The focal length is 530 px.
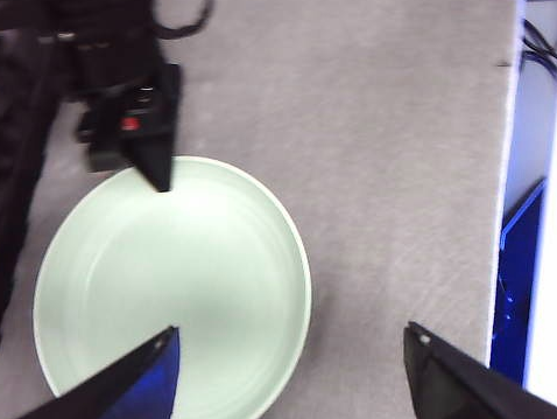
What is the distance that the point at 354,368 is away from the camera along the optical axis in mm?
332

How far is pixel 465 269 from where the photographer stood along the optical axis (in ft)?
1.073

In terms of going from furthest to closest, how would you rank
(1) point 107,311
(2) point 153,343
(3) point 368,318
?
1. (1) point 107,311
2. (3) point 368,318
3. (2) point 153,343

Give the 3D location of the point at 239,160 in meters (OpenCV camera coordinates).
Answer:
(-0.029, -0.037, 0.399)

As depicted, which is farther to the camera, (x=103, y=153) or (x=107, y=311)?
(x=107, y=311)

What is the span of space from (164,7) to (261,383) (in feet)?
1.050

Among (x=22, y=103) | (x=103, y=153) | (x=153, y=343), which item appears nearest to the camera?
(x=153, y=343)

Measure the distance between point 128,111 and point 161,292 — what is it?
0.425 feet

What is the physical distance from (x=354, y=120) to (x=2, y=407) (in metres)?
0.343

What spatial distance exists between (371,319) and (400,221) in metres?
0.068

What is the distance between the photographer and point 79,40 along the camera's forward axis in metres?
0.318

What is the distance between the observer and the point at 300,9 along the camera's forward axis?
0.418 metres

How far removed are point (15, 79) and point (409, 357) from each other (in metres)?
0.430

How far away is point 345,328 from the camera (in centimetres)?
34.1

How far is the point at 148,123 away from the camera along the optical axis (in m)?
0.363

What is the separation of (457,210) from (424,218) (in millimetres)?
21

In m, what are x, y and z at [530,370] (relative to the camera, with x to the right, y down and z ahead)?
(0.149, 0.095, 0.307)

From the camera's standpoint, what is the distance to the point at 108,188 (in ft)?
1.328

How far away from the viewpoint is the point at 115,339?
0.387 m

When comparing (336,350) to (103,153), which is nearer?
(336,350)

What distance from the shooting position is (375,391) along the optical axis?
1.064 feet

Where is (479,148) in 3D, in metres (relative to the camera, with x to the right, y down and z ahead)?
(0.131, -0.040, 0.345)

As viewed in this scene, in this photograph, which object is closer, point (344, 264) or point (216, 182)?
point (344, 264)
